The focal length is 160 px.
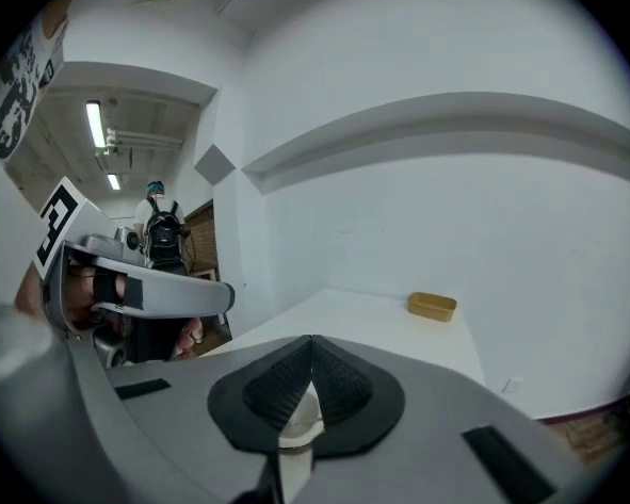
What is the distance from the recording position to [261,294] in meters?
1.074

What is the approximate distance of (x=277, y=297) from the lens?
1.085 m

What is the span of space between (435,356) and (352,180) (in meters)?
0.716

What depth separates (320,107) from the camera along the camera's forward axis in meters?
0.565

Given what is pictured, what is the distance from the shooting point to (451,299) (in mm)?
471

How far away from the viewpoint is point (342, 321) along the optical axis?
20.12 inches

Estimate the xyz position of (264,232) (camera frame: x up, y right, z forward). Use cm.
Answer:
(13.3, -34.4, 107.8)

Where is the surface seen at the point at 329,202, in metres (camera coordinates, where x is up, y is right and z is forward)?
(0.241, 0.073, 0.773)

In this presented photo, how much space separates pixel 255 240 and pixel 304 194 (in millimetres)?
448

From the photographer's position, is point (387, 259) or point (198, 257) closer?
point (387, 259)

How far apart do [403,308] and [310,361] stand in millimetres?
579

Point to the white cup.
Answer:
(297, 422)

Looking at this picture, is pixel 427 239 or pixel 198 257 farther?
pixel 198 257

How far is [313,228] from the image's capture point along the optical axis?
846 mm

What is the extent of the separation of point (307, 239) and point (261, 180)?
0.562 m

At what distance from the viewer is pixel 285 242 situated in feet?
3.206

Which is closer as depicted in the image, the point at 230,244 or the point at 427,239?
the point at 427,239

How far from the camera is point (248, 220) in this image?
3.259ft
